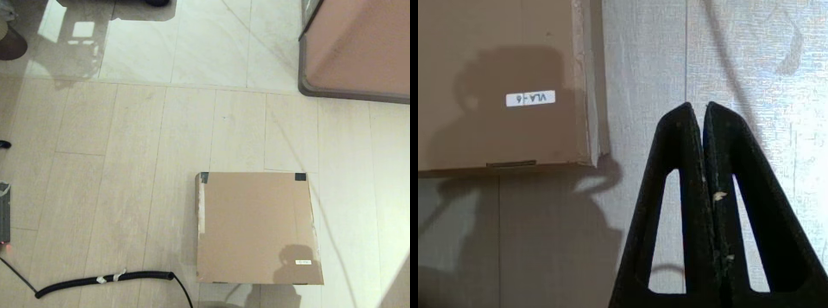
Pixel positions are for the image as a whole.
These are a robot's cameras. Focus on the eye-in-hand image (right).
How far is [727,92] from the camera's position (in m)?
0.646

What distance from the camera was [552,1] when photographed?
502mm

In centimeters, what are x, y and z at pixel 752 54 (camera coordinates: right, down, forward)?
(15.5, -11.8, 65.3)

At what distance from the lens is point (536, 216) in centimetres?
65.7

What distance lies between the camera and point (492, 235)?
661mm

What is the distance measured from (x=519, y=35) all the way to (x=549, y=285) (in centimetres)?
30.4

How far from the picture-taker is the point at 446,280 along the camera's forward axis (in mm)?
666

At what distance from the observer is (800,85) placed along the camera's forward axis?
0.649m

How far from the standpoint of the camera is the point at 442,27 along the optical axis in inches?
19.84

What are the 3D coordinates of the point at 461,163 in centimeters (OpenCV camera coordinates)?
(-14.0, 0.8, 49.4)

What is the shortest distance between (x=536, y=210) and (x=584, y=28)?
0.799 ft

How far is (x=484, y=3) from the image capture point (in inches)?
19.84

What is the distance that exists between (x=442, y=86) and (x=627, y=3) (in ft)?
0.845

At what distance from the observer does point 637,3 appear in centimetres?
65.8

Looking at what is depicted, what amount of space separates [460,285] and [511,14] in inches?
13.14

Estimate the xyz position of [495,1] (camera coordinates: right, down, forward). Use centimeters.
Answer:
(-11.4, -13.7, 50.4)

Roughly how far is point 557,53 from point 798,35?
0.311 meters
